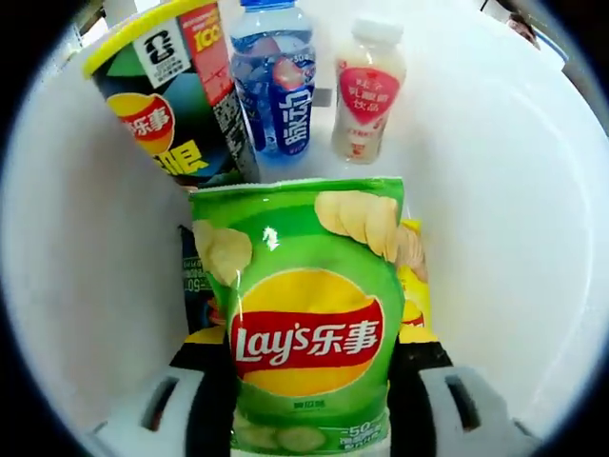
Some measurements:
- Say how far the yellow chip bag at (415, 295) is from the yellow-lid chip tub at (171, 90). Reply in plain English.
- approx 191 millimetres
- Is the gap between the camera and the spot at (286, 241) smaller than 50 millimetres? (yes/no)
- no
- Camera-wise, the small white bottle at (367, 90) or the green chip bag at (306, 314), which is closer? Reply in plain English.
- The green chip bag is the nearer one.
- What's the spatial distance between the small white bottle at (367, 90) and the green chip bag at (306, 314)? Reply in plain English.
- They're about 166 millimetres apart.
- How far does the spot at (434, 133) lie from the point of view of this shot? Reply in plain English.
- The camera is 163 millimetres from the spot at (434, 133).
